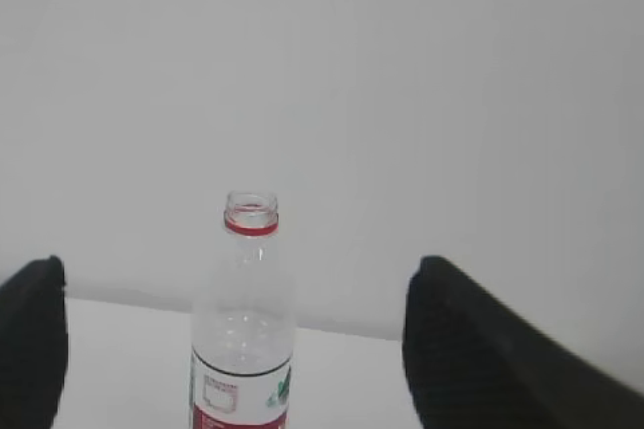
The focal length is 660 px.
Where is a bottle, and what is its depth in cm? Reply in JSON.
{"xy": [243, 319], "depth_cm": 37.5}
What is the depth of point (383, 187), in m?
0.586
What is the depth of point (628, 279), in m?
0.578
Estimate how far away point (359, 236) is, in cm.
60.6
